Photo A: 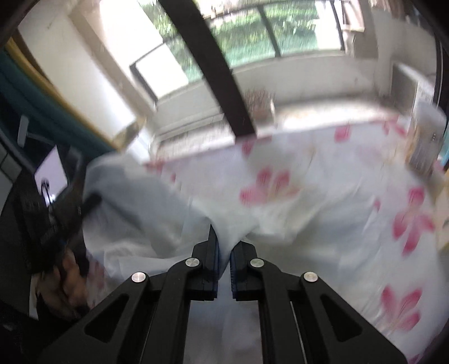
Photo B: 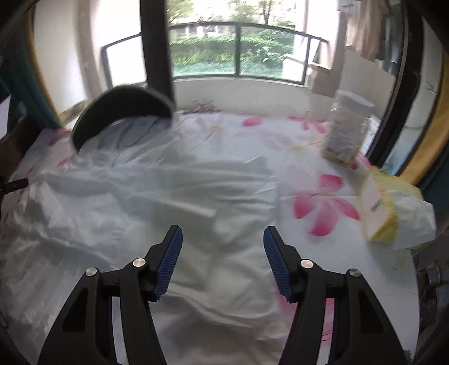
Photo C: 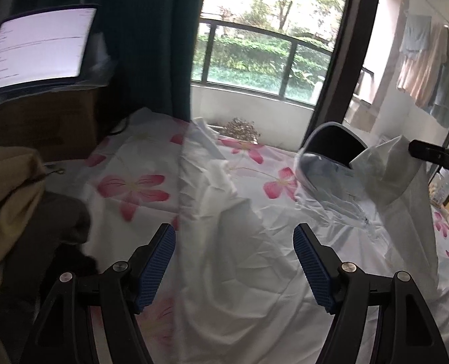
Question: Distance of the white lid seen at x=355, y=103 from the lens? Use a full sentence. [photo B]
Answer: The camera is 166 millimetres from the white lid seen at x=355, y=103.

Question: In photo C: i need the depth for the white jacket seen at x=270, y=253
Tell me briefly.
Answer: Around 219 millimetres.

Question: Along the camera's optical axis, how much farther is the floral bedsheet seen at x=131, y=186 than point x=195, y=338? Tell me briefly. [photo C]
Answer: 143 millimetres, approximately.

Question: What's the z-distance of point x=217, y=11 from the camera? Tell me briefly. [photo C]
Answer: Approximately 1308 millimetres.

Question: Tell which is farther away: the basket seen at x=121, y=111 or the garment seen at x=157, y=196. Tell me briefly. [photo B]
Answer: It's the basket.

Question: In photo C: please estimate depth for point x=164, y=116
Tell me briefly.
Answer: It's roughly 403 millimetres from the lens.

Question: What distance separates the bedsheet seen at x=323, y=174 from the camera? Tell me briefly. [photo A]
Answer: I'd say 240 millimetres.

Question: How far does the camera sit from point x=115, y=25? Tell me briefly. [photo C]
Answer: That's 262 millimetres.

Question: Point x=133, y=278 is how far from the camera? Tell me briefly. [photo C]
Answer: Its depth is about 71 millimetres.

